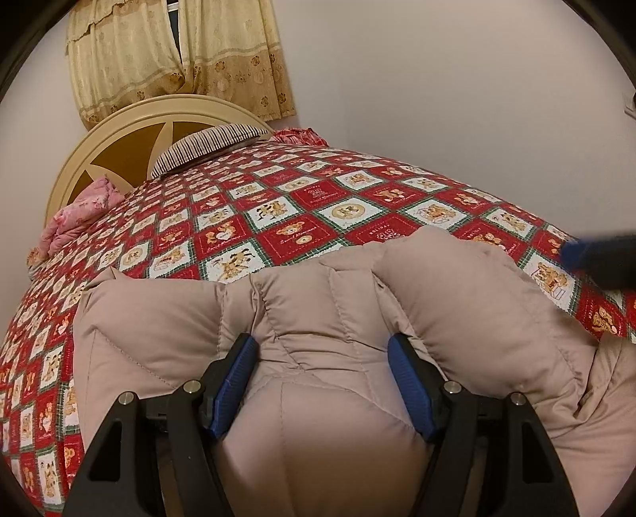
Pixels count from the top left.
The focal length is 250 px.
What's the distance to the point at <185, 193> from the camera position? I need it in centimeters. Round it. Tell me briefly.
Looks like 63 cm.

How far is the point at <373, 203> to the point at <223, 90>? I need it in centimeters. Round it. Tell me briefly.
Around 150 cm, point to point.

By what amount is the point at <355, 73> deeper than the point at <339, 407>? I need it in centimeters. Round it. Tell me briefly.
Around 122 cm, I think.

